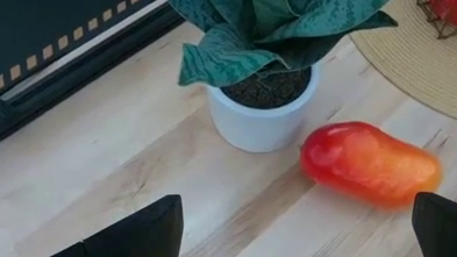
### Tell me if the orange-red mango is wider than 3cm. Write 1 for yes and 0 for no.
1

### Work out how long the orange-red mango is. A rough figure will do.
Estimated 11cm.

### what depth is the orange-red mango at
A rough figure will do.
Looks like 30cm.

